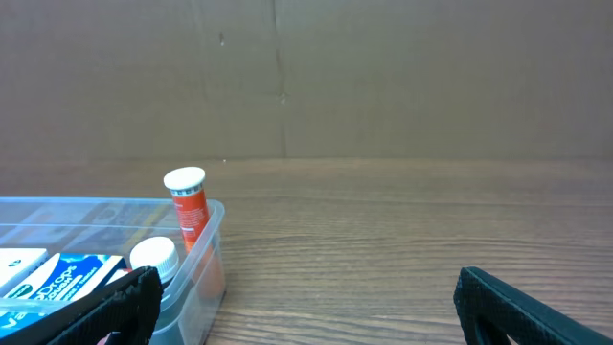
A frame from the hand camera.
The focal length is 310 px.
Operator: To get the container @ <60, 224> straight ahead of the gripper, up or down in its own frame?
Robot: down
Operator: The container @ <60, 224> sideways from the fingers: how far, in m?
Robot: 0.269 m left
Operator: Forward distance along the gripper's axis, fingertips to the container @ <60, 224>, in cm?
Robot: 21.0 cm
